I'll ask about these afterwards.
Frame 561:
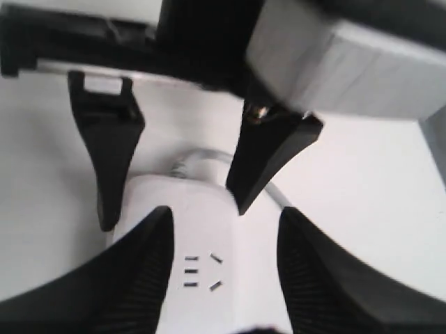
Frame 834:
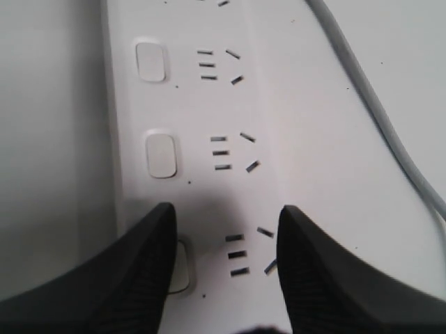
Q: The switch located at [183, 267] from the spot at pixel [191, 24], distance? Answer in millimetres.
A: 101 mm.
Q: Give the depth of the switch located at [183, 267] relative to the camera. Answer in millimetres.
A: 121 mm.
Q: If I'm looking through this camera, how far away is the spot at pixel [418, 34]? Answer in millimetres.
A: 240 mm.
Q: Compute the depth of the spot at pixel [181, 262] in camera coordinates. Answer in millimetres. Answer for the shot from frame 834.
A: 121 mm.
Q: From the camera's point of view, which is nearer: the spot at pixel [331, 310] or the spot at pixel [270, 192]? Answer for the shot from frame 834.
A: The spot at pixel [331, 310].
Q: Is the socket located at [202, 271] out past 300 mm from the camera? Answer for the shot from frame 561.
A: No.
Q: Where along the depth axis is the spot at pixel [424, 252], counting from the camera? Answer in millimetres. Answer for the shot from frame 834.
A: 193 mm.
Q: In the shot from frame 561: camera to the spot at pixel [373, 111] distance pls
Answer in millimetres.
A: 97 mm.
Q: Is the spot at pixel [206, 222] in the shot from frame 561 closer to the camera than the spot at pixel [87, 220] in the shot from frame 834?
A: No.
